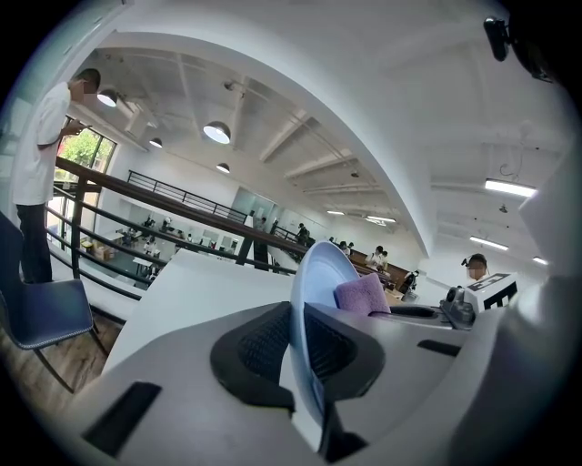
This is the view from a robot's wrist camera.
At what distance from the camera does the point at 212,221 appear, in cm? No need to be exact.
79 cm.
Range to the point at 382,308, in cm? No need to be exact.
Looks like 14 cm.
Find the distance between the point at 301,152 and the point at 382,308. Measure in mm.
I'd say 5133 mm.
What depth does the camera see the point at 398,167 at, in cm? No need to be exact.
155 cm.
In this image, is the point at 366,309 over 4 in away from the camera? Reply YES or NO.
YES
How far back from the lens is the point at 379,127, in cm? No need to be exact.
It's roughly 123 cm from the lens.
